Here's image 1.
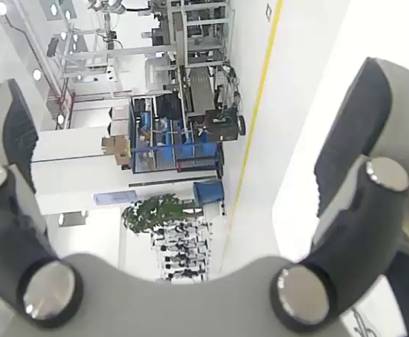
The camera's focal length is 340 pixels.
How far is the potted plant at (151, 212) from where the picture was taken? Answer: 6.41 m
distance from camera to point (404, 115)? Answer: 0.09 m
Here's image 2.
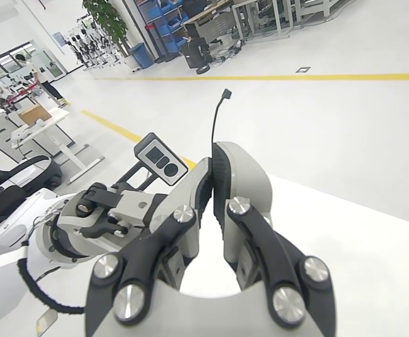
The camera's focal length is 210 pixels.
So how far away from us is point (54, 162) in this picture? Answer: 2.51 m
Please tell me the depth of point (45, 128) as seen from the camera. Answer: 2.12 m
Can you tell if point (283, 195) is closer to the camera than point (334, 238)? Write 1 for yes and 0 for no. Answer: 0
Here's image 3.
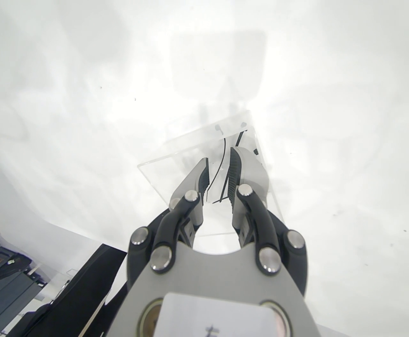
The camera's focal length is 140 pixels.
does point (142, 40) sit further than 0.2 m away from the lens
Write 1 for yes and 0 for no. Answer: 0
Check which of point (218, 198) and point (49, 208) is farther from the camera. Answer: Point (49, 208)
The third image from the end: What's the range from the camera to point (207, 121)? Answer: 4.53 m
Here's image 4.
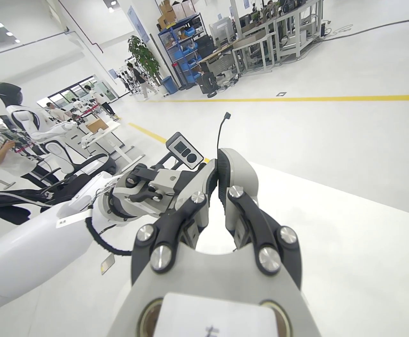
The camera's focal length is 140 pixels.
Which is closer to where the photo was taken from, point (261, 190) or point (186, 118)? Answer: Point (261, 190)
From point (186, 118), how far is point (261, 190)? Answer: 3.05 m
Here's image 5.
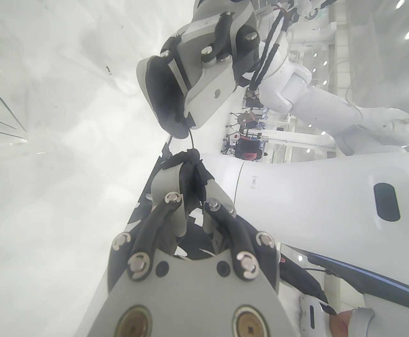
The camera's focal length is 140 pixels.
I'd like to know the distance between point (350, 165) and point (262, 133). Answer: 4.25 m
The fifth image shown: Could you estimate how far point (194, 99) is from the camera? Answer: 0.09 m
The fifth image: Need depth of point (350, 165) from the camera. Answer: 0.31 m
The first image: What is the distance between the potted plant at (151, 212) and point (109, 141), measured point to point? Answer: 1.47 m
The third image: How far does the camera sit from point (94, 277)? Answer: 0.63 m
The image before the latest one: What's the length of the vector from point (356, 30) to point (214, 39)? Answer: 2.98 m
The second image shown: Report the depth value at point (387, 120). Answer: 1.37 m
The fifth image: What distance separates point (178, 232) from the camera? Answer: 0.10 m
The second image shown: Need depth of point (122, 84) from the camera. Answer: 5.01 m
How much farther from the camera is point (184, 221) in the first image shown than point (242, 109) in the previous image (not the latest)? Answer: 4.63 m
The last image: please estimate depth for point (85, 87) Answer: 0.21 m
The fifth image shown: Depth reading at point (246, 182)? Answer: 0.38 m
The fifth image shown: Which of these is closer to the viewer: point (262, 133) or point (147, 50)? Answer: Point (147, 50)
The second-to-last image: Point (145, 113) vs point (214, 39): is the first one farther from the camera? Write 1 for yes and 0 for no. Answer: 1
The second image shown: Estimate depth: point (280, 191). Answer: 0.51 m
